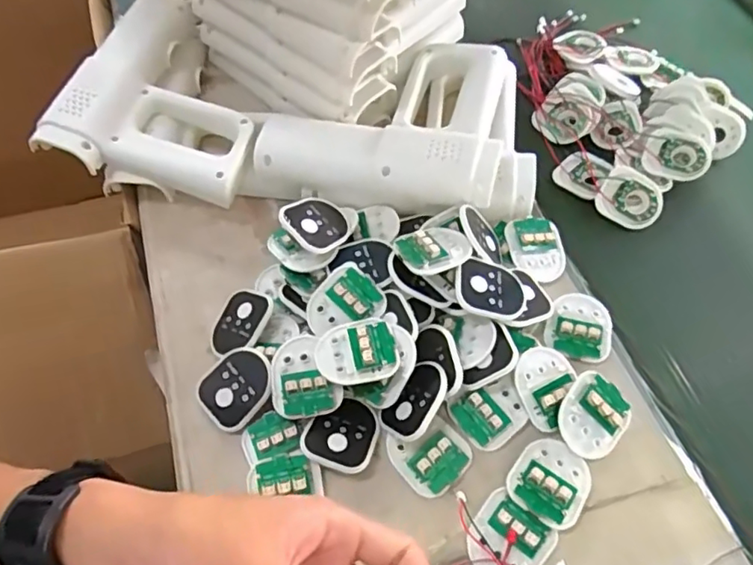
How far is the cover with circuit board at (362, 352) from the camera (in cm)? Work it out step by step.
Opposite edges: (315, 363), (396, 345)
Real span ≈ 5.9 cm
Span in the image = √((396 - 315)² + (363 - 345)²) = 83 px
Focal length ≈ 580 px
Distance from the camera = focal length × real span / span in the image = 580 × 5.9 / 83 = 41.2 cm
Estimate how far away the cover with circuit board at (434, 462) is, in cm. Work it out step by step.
Opposite edges: (387, 433), (443, 495)
Real span ≈ 5.8 cm
Span in the image = √((443 - 387)² + (495 - 433)²) = 84 px
Distance from the camera = focal length × real span / span in the image = 580 × 5.8 / 84 = 40.0 cm
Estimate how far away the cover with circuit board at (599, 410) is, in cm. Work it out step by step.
Opposite edges: (614, 385), (571, 449)
Real span ≈ 5.5 cm
Span in the image = √((614 - 571)² + (449 - 385)²) = 77 px
Distance from the camera = focal length × real span / span in the image = 580 × 5.5 / 77 = 41.4 cm
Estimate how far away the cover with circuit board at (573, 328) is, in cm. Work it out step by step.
Opposite edges: (578, 293), (578, 360)
Real span ≈ 5.3 cm
Span in the image = 360 - 293 = 67 px
Distance from the camera = focal length × real span / span in the image = 580 × 5.3 / 67 = 45.9 cm
